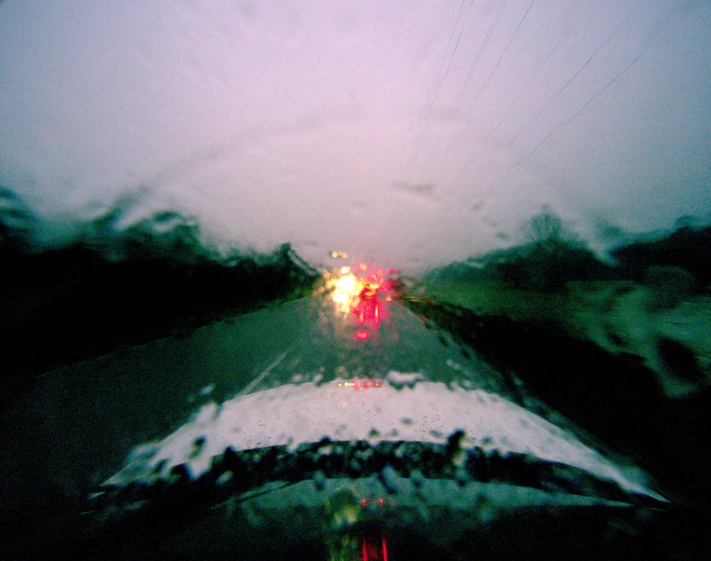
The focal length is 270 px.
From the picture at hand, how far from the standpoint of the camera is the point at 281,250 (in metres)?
36.9

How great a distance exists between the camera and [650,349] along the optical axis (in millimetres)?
3458

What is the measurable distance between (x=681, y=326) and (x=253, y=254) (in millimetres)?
34553

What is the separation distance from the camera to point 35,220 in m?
8.60

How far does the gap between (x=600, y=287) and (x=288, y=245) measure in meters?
36.1

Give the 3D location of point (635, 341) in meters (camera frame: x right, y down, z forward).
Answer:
(3.74, 0.84, 3.62)

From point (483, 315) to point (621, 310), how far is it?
3190mm

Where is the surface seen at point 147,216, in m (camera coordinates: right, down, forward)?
(-11.94, -3.46, 14.90)

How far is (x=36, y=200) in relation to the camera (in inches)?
358

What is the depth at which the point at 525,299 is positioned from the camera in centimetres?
524

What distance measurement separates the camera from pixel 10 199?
8941 mm

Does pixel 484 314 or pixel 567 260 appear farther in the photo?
pixel 484 314

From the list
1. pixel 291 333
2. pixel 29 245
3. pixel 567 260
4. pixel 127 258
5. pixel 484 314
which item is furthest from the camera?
pixel 127 258

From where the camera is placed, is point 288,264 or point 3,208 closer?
point 3,208

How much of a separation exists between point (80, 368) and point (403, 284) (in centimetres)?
4098

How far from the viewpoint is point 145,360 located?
536 centimetres

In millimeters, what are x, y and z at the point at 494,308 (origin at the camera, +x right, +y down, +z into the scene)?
(3343, 733, 6640)

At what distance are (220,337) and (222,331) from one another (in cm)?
90

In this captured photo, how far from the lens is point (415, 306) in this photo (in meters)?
14.7

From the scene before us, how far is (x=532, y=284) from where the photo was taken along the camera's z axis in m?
5.01

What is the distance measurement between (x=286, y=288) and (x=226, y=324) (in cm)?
2459

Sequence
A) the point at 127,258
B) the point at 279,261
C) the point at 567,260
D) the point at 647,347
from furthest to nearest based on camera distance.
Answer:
the point at 279,261, the point at 127,258, the point at 567,260, the point at 647,347

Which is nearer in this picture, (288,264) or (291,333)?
(291,333)
